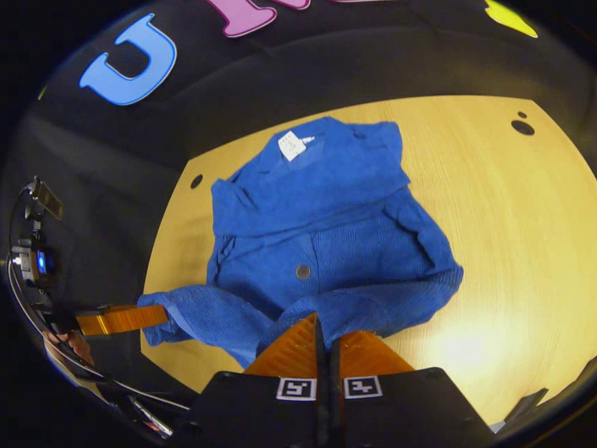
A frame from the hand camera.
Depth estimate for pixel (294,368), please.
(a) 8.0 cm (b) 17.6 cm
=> a
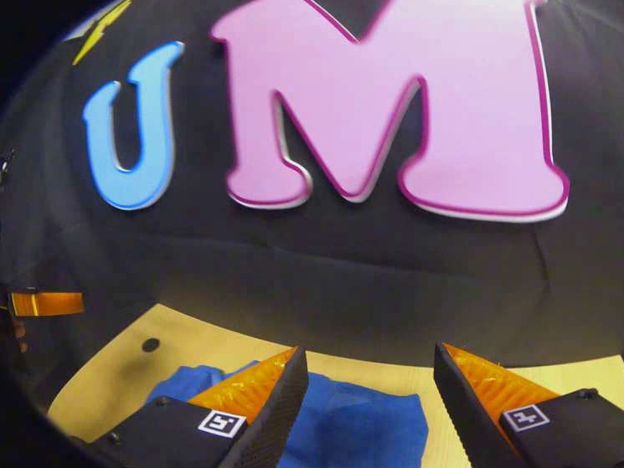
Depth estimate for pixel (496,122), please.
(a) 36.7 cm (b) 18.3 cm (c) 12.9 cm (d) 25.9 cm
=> b
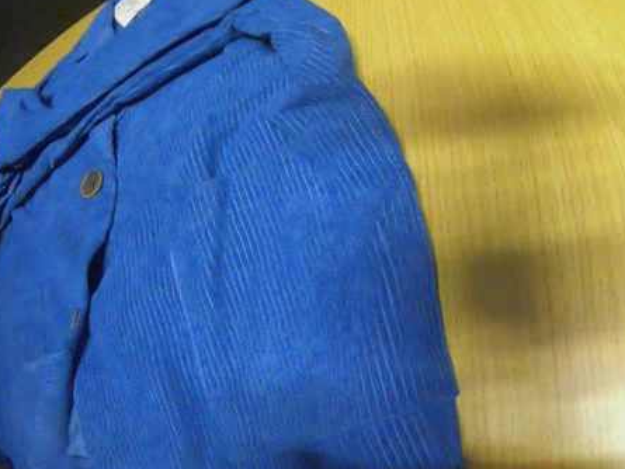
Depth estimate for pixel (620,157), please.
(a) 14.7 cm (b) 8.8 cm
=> a
